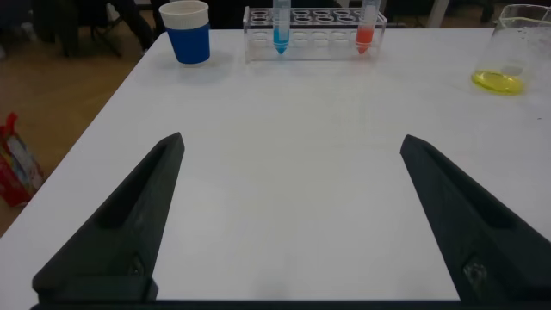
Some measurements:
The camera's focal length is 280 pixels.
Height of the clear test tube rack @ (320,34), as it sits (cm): 6.2
